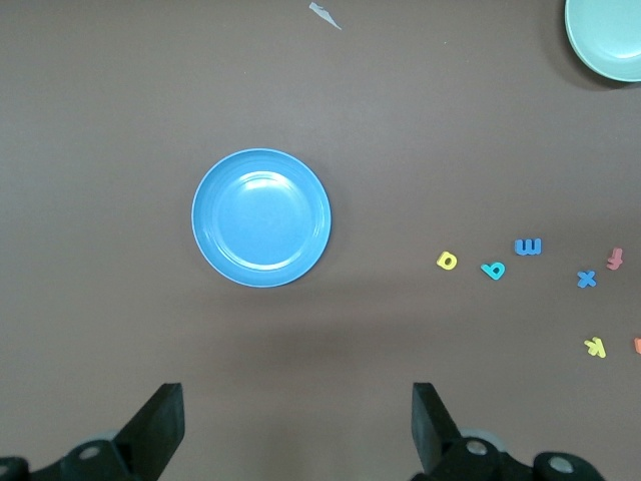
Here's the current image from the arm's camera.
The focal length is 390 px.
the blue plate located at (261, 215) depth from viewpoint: 57 centimeters
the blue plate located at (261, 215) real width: 20 centimeters
